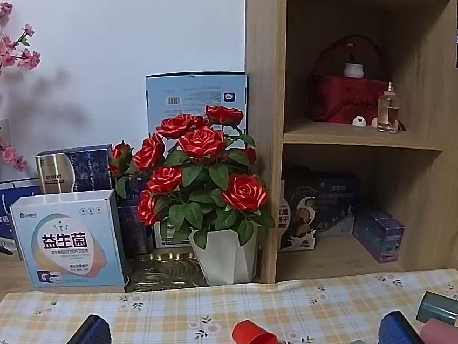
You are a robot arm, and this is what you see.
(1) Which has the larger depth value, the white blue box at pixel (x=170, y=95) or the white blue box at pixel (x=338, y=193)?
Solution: The white blue box at pixel (x=338, y=193).
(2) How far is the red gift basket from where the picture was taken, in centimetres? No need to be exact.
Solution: About 81cm.
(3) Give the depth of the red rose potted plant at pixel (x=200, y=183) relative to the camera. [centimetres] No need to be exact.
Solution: About 61cm.
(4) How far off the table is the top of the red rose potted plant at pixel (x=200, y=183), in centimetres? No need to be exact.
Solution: About 37cm.
